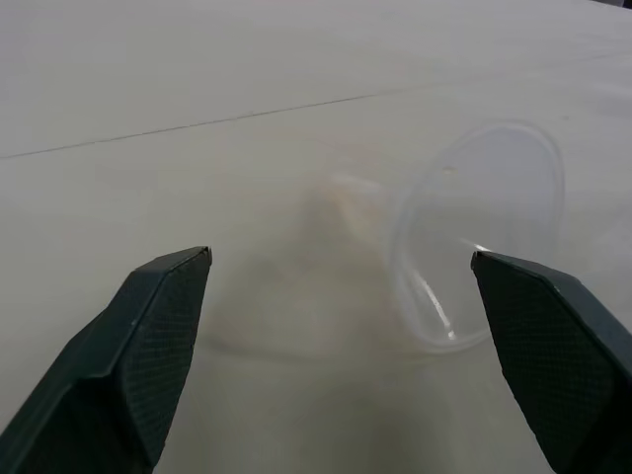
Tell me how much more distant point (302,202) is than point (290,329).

It's 3.7 cm deeper.

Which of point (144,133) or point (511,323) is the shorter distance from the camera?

That's point (511,323).

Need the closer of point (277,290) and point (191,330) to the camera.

That's point (191,330).

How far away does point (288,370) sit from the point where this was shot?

Approximately 10.6 cm.

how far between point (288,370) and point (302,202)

About 6.8 cm, straight-line.

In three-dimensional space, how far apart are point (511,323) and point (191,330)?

6.9 cm

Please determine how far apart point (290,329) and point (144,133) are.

It's about 11.7 cm.

